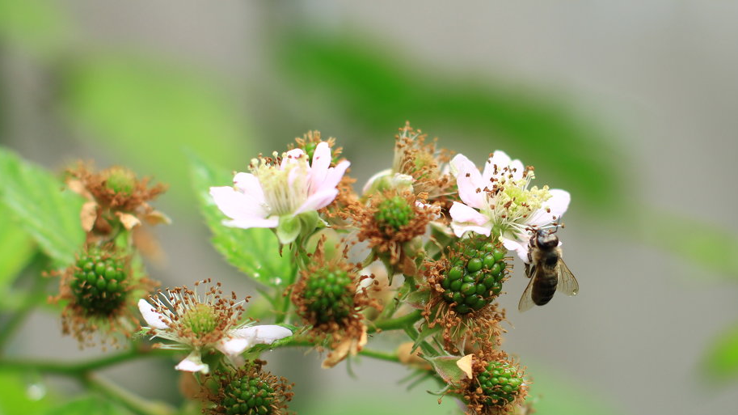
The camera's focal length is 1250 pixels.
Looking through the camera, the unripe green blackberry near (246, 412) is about 0.19m away.
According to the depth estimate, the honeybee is 0.21m from the camera.
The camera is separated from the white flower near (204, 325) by 0.20m.
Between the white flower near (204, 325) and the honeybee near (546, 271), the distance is 0.06m.
